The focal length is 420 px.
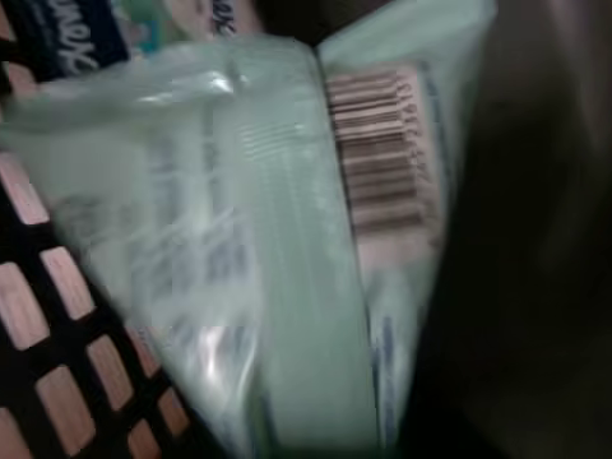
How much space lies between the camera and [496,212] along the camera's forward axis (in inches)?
7.46

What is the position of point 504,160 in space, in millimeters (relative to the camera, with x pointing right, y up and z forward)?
(92, 32, 187)

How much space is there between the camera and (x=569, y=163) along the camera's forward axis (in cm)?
18.5

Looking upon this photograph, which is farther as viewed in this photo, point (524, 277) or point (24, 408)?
point (524, 277)

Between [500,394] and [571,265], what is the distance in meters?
0.072

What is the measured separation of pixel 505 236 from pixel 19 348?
0.630 ft

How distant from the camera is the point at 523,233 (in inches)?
7.48

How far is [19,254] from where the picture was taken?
0.445 ft

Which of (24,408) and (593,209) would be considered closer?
(24,408)

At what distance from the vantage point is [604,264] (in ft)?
0.621

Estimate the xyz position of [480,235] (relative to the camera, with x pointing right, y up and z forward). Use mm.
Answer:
(82, -3, 191)

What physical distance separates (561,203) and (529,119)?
0.043 metres

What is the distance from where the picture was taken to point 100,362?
0.148m

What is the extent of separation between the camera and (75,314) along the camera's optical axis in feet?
0.483

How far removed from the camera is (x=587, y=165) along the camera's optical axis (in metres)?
0.185

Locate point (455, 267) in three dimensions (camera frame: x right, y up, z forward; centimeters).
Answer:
(7.1, -1.8, 19.3)

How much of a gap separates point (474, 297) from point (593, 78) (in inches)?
4.49

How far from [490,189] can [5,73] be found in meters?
0.202

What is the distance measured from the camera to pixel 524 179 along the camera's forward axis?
187mm
